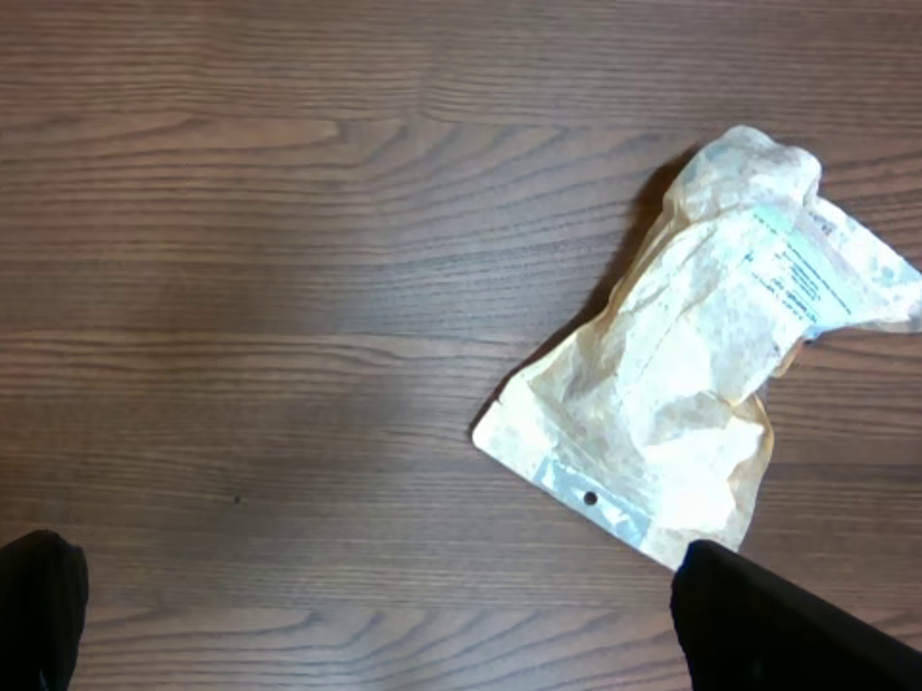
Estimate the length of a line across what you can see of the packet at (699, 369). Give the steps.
Actual span ≈ 21.0 cm
Opposite edges: (571, 507), (845, 214)
Span in pixels = √((845 − 571)² + (507 − 214)²) = 401 px
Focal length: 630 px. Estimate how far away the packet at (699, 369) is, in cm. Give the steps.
Distance = focal length × actual span ÷ span in pixels = 630 × 21.0 ÷ 401 = 33.0 cm
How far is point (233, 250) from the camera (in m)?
0.36
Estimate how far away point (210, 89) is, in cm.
35.7
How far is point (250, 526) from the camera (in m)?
0.36
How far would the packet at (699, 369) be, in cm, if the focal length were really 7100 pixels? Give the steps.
Distance = focal length × actual span ÷ span in pixels = 7100 × 21.0 ÷ 401 = 371.8 cm
